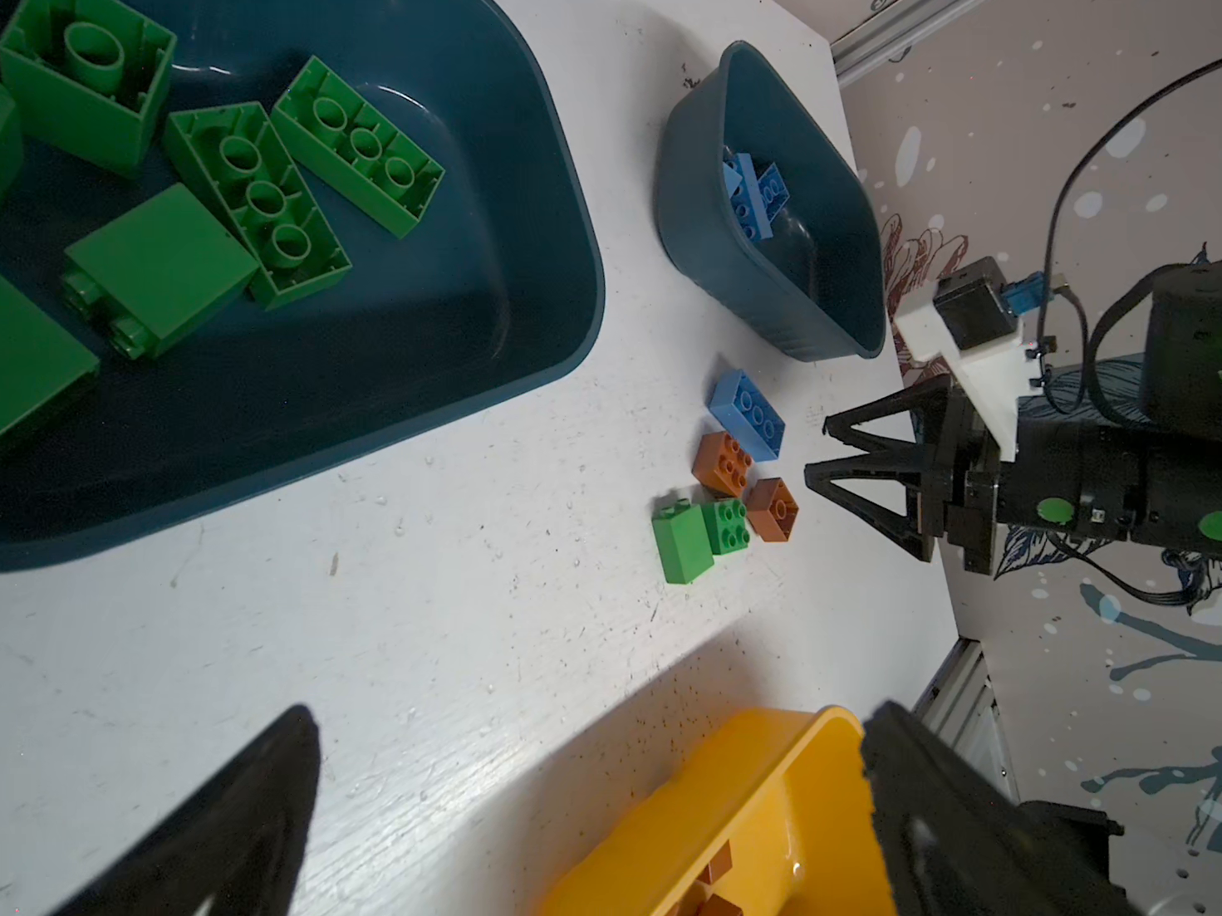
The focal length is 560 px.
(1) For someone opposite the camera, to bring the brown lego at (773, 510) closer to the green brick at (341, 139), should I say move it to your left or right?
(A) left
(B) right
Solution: B
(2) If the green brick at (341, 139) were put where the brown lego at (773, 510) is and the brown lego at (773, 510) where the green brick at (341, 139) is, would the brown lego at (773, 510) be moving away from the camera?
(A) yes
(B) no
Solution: B
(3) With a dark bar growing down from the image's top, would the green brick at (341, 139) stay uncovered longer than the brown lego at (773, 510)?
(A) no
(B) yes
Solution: A
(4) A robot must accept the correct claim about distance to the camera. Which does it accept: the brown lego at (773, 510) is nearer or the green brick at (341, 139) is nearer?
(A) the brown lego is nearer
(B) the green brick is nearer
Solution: B
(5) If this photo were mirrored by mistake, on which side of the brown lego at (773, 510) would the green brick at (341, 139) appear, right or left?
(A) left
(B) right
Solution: B
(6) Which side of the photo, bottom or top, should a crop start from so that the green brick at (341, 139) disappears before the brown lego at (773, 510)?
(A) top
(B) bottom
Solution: A
